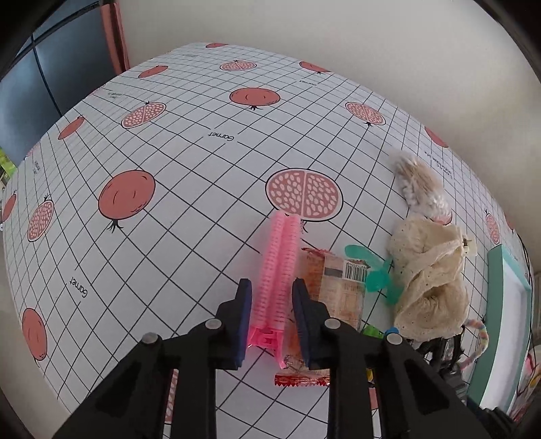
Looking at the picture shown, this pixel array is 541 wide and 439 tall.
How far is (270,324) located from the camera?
114mm

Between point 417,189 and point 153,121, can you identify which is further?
point 153,121

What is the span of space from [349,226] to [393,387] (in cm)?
15.0

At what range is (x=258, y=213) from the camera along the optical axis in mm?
175

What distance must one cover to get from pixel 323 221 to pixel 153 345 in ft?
0.515

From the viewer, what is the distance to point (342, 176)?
20.2 centimetres

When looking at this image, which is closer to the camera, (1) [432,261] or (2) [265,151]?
(1) [432,261]

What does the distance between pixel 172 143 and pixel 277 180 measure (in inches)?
5.10

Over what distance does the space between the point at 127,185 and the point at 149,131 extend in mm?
89

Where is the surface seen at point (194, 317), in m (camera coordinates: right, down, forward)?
(-0.054, 0.061, 0.135)

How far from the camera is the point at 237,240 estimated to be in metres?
0.163

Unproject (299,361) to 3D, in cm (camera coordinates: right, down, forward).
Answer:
(1.9, 8.1, 11.0)

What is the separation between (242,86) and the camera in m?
0.269

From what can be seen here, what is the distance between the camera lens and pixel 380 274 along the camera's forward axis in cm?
13.2

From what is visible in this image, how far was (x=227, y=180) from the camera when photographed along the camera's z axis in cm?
18.6

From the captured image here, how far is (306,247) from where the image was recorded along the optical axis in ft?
0.545
